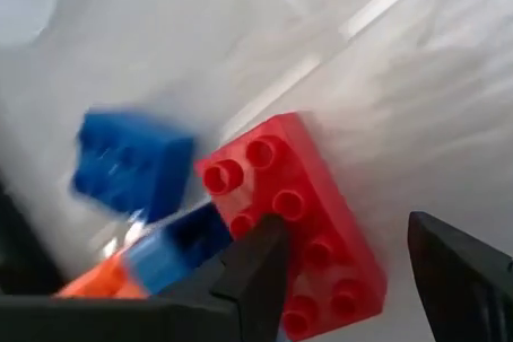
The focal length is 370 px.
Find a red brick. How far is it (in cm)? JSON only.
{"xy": [292, 226], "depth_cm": 10.1}
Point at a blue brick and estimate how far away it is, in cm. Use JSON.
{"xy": [133, 164], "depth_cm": 11.4}
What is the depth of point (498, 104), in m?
0.099
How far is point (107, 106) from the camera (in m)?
0.133
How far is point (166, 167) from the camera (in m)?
0.116
